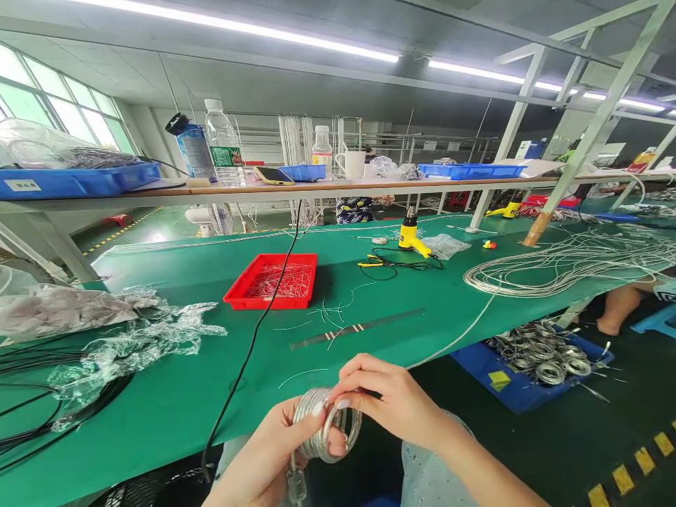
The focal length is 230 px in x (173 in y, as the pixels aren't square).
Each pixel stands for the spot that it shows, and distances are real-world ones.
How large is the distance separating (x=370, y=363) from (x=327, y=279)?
1.991 feet

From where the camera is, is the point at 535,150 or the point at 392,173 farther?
the point at 535,150

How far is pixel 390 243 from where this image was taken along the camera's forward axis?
48.72 inches

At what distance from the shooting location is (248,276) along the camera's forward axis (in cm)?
80.0

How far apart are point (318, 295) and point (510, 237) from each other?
1.300 m

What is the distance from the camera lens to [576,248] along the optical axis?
1.188 m

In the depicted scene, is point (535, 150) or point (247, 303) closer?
point (247, 303)

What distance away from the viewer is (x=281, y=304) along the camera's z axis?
0.681m

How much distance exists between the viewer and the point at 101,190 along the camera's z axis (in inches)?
16.67

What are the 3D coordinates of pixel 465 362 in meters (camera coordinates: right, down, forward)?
(0.662, 0.745, 1.174)

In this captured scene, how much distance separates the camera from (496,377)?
3.413ft

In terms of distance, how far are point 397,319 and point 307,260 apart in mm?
469

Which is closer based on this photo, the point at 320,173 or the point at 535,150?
the point at 320,173

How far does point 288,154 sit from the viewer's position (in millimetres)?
2296

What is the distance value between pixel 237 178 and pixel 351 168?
1.551 feet

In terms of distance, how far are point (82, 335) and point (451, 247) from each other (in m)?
1.413

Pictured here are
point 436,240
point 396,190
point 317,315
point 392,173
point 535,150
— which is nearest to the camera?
point 317,315

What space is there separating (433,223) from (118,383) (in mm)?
1641

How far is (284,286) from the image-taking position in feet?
2.663

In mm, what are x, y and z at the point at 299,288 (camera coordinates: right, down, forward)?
(-135, 162, 799)

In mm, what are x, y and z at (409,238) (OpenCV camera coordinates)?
(354, -95, 1113)

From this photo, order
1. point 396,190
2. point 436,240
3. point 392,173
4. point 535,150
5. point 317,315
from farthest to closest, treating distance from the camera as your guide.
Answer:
1. point 535,150
2. point 396,190
3. point 436,240
4. point 392,173
5. point 317,315

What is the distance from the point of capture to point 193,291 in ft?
3.631
